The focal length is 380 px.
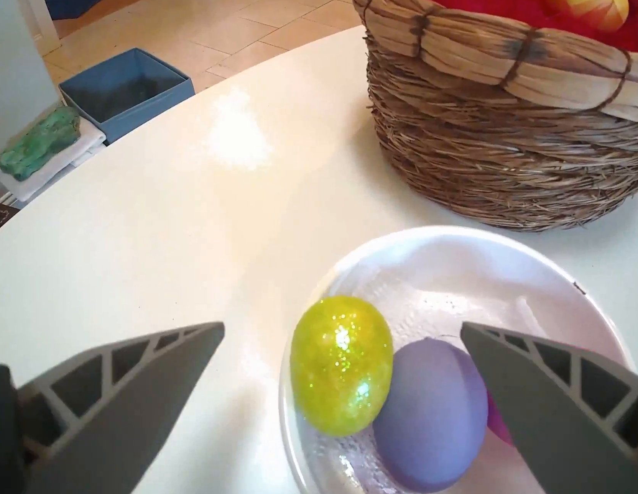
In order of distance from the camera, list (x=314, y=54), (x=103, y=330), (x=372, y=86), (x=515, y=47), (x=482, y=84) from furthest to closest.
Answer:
(x=314, y=54)
(x=372, y=86)
(x=103, y=330)
(x=482, y=84)
(x=515, y=47)

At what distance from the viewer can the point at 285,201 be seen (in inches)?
9.72

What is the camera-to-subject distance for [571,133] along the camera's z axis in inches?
6.01

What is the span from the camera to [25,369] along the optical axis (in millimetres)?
182

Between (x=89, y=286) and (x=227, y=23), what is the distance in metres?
2.421

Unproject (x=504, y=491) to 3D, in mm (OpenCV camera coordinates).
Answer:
(75, 101, 139)

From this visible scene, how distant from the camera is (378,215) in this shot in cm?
23.9

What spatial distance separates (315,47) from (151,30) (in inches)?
91.54

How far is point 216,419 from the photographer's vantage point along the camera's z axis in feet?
0.563

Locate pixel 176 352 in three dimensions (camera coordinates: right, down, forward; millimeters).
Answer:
(-35, 27, 93)

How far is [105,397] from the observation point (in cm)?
7.1

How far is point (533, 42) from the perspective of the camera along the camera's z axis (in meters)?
0.130

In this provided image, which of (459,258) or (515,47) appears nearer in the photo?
(515,47)

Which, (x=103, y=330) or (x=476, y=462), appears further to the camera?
(x=103, y=330)

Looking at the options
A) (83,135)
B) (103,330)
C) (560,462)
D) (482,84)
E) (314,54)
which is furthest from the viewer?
(83,135)

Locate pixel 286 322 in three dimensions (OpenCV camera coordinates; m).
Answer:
(-0.017, 0.040, 0.198)

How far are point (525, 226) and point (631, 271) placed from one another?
79 millimetres

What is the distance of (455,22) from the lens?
14.1 centimetres

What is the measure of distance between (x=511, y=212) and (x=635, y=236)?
0.108 meters

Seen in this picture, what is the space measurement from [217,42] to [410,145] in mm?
2171

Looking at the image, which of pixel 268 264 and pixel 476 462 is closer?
pixel 476 462

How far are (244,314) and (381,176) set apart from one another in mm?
134

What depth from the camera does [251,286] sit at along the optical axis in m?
0.211
